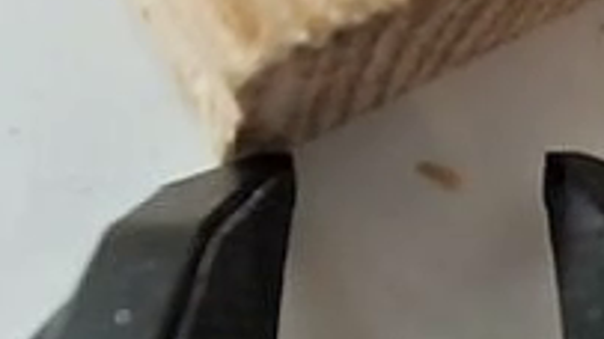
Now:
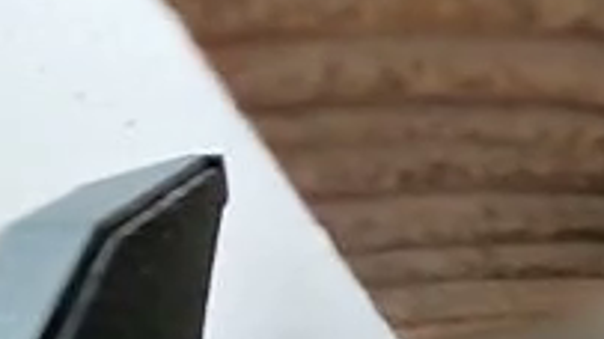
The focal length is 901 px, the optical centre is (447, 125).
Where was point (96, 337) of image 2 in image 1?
on the gripper
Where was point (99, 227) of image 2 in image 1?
on the gripper
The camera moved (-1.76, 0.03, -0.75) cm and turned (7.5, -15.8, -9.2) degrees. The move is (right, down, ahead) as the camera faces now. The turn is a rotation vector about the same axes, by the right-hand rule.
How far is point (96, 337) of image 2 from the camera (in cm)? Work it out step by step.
Same point in image 1: it moves with the camera, so can't triangulate
Depth ≈ 6.8 cm
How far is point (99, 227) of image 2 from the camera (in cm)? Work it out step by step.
Same point in image 1: it moves with the camera, so can't triangulate
Depth ≈ 7.3 cm
